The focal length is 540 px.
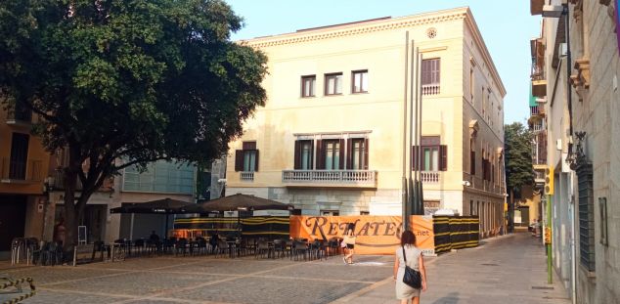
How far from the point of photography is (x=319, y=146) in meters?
34.1

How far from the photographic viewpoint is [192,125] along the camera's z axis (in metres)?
20.4

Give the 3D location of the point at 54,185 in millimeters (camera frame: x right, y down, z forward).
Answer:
(-12392, 1611, 26234)

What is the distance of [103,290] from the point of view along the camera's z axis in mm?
12938

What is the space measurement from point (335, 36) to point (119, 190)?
16295 mm

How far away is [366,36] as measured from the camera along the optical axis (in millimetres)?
33500

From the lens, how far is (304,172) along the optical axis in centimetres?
3403

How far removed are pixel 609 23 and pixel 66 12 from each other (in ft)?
52.9

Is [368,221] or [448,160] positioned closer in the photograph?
[368,221]

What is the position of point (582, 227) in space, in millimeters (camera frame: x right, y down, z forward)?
(4300, 1189, 8547)

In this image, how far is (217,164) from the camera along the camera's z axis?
44.0 m

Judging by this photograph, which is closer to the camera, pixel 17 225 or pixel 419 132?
pixel 17 225

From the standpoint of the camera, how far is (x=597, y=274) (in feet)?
23.8

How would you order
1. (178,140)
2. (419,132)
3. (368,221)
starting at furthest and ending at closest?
(419,132) > (368,221) > (178,140)

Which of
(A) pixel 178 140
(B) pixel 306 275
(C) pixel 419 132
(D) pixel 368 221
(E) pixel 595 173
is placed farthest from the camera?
(C) pixel 419 132

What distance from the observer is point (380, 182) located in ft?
105

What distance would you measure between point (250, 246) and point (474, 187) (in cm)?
1725

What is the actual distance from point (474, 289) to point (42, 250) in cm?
1458

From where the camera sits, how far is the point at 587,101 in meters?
8.14

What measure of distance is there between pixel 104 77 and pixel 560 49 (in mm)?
12225

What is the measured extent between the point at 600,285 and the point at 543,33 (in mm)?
21139

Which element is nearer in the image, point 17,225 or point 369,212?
point 17,225

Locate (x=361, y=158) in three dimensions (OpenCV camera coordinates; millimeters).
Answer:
(3132, 418, 33031)
